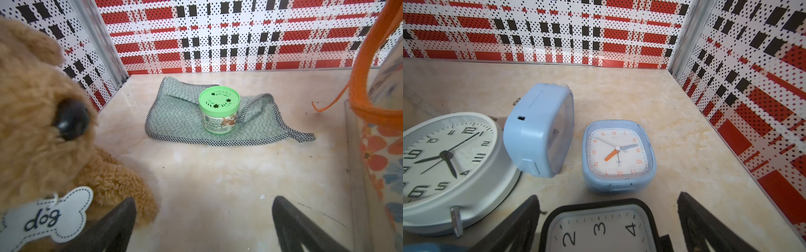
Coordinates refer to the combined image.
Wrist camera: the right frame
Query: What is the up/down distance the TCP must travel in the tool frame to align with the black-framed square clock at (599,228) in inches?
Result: down 1.7 inches
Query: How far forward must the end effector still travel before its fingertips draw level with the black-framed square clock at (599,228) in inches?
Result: 0.4 inches
